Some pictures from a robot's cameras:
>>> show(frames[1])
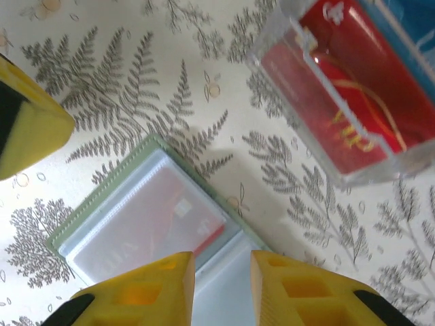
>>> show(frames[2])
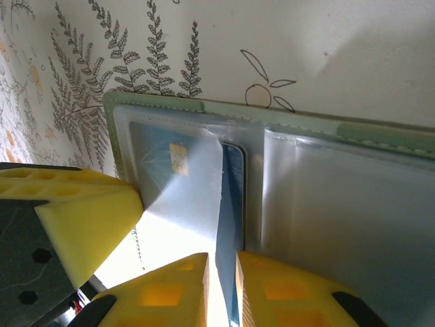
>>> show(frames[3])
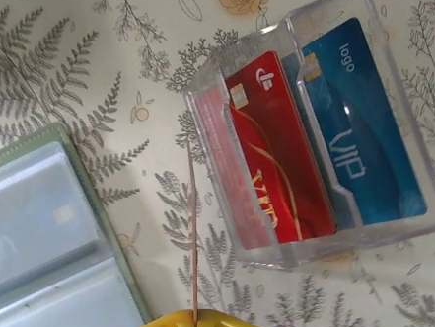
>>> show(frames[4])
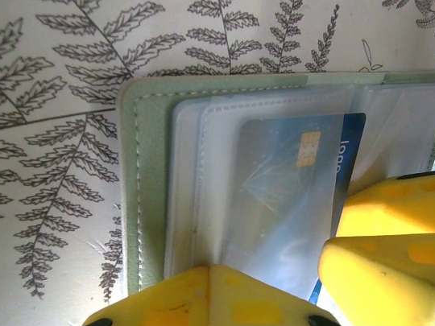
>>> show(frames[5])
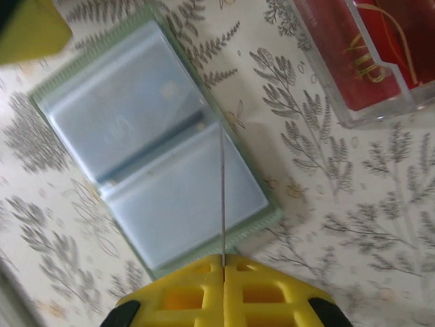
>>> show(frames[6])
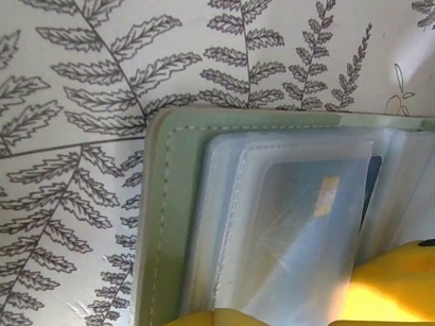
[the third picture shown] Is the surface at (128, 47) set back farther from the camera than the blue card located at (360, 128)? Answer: Yes.
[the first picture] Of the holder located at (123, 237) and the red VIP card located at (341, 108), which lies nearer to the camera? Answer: The red VIP card.
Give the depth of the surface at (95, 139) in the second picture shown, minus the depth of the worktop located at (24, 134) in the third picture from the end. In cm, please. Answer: 9.3 cm.
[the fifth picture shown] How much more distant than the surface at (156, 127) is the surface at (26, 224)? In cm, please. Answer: About 2.9 cm.
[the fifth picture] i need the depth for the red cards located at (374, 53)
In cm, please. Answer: About 12.9 cm.
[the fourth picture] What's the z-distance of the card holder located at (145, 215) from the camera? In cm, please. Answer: About 7.9 cm.
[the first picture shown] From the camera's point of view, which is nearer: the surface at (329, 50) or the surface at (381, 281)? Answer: The surface at (329, 50).
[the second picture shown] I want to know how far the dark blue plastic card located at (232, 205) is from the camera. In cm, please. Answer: About 9.0 cm.
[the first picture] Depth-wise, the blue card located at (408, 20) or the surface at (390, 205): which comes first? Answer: The blue card located at (408, 20).
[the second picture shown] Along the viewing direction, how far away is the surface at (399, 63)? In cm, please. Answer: About 5.2 cm.
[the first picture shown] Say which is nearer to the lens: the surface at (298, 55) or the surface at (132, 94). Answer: The surface at (298, 55).
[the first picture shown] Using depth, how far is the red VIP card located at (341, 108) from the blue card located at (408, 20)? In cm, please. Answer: About 4.7 cm.
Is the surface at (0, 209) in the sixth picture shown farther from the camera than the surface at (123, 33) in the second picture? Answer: No.
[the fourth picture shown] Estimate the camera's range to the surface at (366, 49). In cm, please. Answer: About 11.5 cm.
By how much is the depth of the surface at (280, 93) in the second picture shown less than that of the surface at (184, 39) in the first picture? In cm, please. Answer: 10.1 cm.
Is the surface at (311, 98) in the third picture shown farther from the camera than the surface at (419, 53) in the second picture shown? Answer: Yes.
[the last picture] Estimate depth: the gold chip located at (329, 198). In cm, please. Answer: About 10.9 cm.
